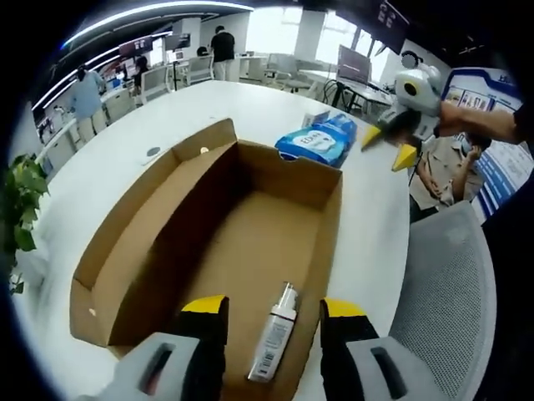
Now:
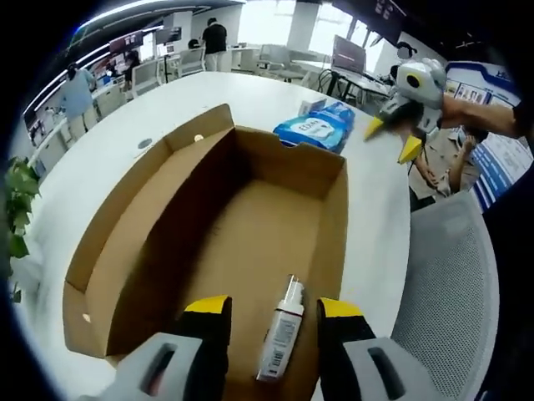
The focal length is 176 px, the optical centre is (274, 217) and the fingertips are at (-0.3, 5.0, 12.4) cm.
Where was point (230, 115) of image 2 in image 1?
[233, 130]
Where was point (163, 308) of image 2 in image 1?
[167, 308]
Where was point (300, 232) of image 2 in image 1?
[298, 242]
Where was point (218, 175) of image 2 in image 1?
[220, 186]
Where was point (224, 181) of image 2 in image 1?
[226, 193]
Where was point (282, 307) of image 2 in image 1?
[276, 312]
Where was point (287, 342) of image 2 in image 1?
[278, 344]
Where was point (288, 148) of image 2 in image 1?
[287, 162]
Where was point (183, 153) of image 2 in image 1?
[189, 165]
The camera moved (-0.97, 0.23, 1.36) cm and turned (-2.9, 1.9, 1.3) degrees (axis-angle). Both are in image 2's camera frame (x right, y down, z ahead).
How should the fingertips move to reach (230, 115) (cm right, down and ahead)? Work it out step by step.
In image 1: (233, 130)
Lens distortion: too large to triangulate
Depth ≈ 19.8 cm
Right of the camera ≈ -5.8 cm
Down from the camera ≈ -13.4 cm
Offset = (right, down, depth) - fingertips = (-5.8, -13.4, 19.8) - (-0.3, 5.0, 12.4) = (-5.5, -18.4, 7.4) cm
Between the fingers? no
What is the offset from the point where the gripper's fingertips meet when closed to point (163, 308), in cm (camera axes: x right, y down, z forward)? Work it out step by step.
In image 1: (167, 308)
Lens distortion: too large to triangulate
Depth ≈ 14.6 cm
Right of the camera ≈ -12.2 cm
Down from the camera ≈ 10.0 cm
Offset = (right, down, depth) - fingertips = (-12.2, 10.0, 14.6) - (-0.3, 5.0, 12.4) = (-11.9, 5.0, 2.2) cm
Between the fingers? no
